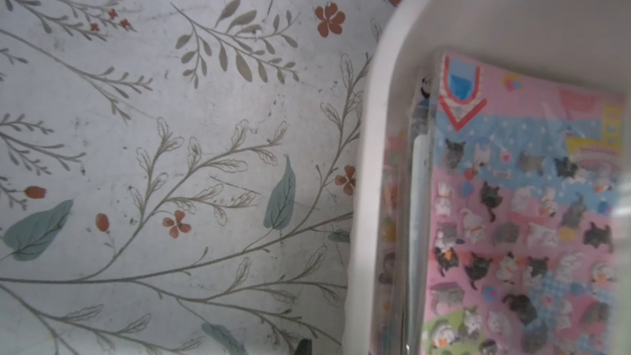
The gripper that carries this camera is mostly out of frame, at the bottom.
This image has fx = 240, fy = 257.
end effector tip to the pink cat sheet at pixel x=519, y=306 distance (cm): 7.7
